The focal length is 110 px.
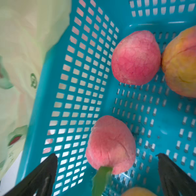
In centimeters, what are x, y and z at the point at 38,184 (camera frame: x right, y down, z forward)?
(-4.0, 5.5, 7.8)

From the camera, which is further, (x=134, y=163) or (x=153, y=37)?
(x=134, y=163)

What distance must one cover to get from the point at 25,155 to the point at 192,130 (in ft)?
0.65

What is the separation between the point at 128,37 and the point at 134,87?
0.07 metres

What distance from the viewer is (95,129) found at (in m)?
0.14

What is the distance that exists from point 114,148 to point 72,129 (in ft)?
0.21

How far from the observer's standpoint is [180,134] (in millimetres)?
134

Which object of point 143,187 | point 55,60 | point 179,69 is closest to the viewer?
point 179,69

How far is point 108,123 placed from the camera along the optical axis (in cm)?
13.8

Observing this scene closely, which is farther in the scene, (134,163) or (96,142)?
(134,163)

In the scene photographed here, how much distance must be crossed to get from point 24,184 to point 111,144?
0.08 m

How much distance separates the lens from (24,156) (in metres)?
0.13

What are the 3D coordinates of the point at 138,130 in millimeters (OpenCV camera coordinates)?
(61, 45, 162)

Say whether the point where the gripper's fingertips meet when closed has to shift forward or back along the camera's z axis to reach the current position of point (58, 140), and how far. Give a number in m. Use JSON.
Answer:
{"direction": "forward", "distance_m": 0.050}

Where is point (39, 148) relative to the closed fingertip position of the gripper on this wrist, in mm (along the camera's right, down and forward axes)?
(-73, 3, 35)

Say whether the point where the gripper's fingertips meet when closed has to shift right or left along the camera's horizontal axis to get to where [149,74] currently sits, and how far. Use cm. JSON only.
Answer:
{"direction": "right", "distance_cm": 5.3}

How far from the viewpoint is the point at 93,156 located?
12.7cm

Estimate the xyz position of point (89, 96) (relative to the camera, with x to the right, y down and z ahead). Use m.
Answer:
(-0.012, -0.002, 0.167)

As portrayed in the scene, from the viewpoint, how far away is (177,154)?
13.4 cm

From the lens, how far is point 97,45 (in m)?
0.16

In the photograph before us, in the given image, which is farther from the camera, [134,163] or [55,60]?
[134,163]

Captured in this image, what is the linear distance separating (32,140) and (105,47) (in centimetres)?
15.1

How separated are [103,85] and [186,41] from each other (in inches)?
4.60

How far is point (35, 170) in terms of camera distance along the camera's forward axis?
79mm

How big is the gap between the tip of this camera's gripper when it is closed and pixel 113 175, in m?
0.11

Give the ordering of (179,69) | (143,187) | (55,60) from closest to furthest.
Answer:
(179,69), (55,60), (143,187)

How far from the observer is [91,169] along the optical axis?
0.643 ft
